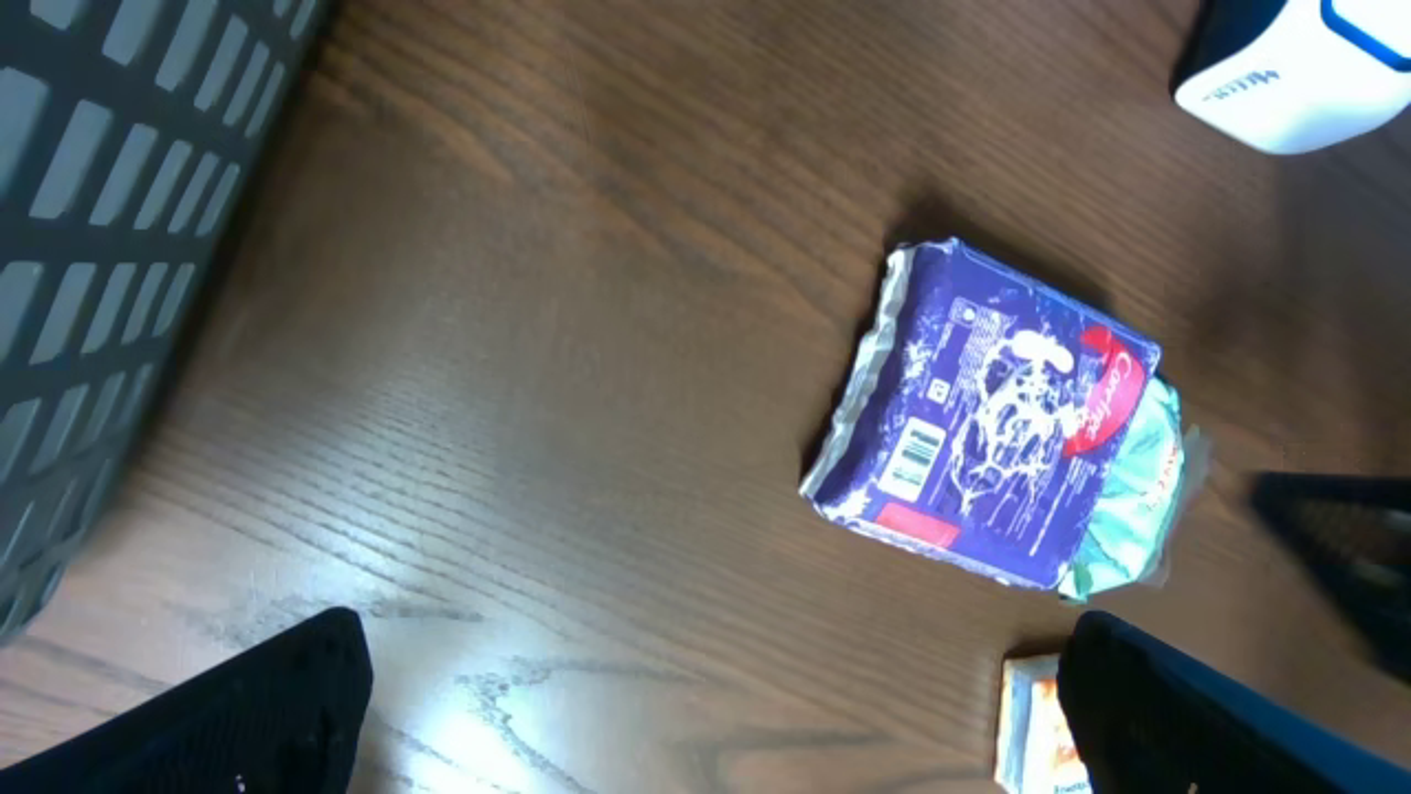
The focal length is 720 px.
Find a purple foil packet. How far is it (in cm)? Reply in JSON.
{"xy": [1002, 373], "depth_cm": 30.0}
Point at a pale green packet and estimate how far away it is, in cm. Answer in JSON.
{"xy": [1158, 464], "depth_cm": 35.2}
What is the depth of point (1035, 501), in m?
0.312
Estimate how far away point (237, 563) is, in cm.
29.7
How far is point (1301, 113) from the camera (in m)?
0.341
